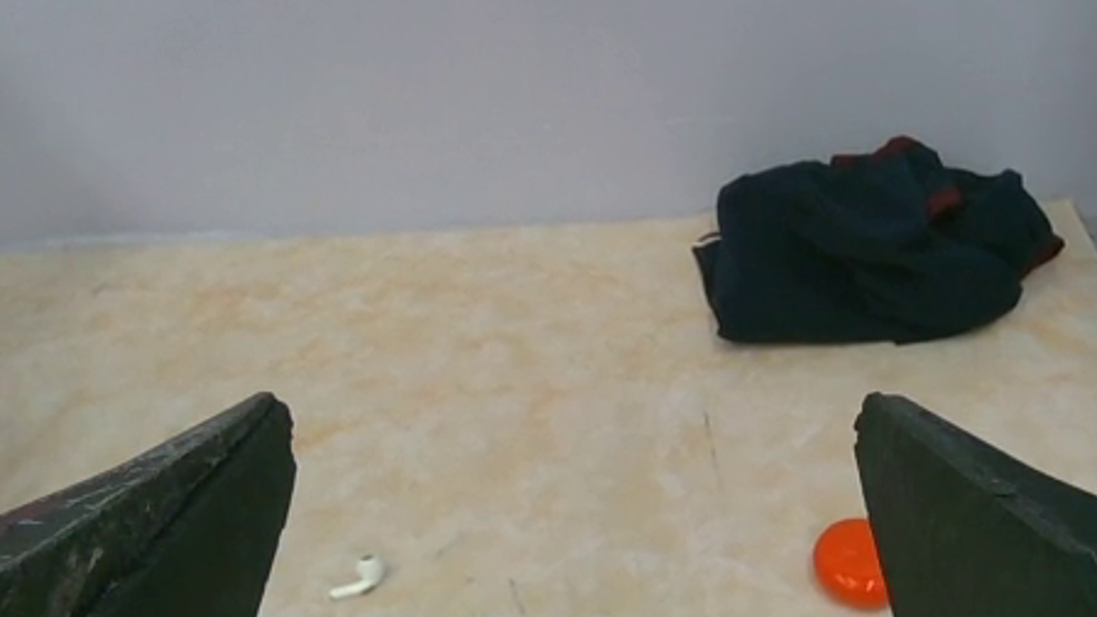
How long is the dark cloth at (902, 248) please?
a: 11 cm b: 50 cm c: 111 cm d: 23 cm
d: 23 cm
